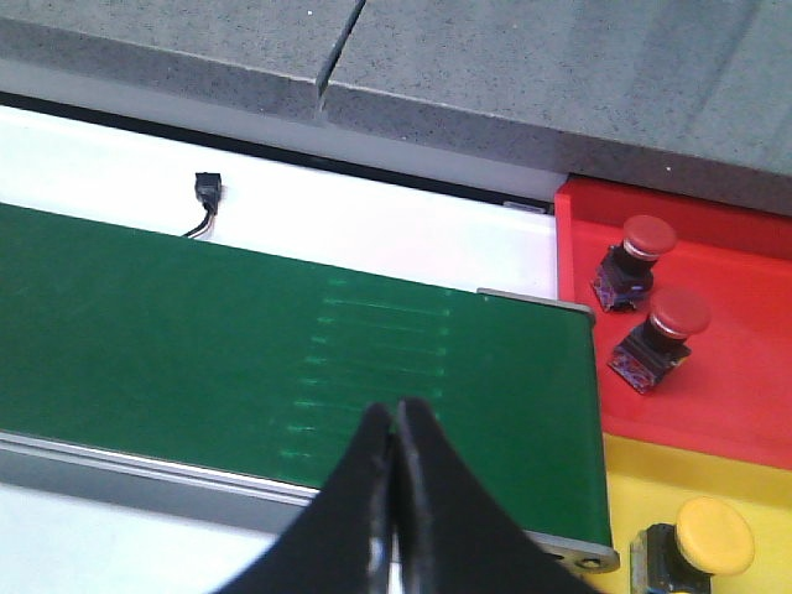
1. In the wrist-mounted camera's frame, is an up or a down shift needed to point at the yellow button seen at (713, 535)? Use a full sentence.
To aim directly at the yellow button seen at (713, 535), the end effector must shift, in its own camera frame, down.
2. How deep is the red tray seen at (724, 405) relative to the fingertips, in the gripper's pointing direction? Use a full sentence.
To be level with the red tray seen at (724, 405), the gripper must still advance 0.282 m.
3. Would a 0.2 m advance of the TCP along its approach vector fall short of the yellow button seen at (713, 535)?
No
4. Gripper needs to face the yellow tray seen at (652, 479). What's the shift across and up/down? Use a full sentence.
To line the gripper up with the yellow tray seen at (652, 479), it should move 0.161 m to the right and 0.183 m down.
5. How far is it, along the gripper's heading, from the fingertips to the yellow tray seen at (652, 479)? Use a full sentence.
Along the gripper's pointing direction, the yellow tray seen at (652, 479) lies ahead of the fingertips by 0.226 m.
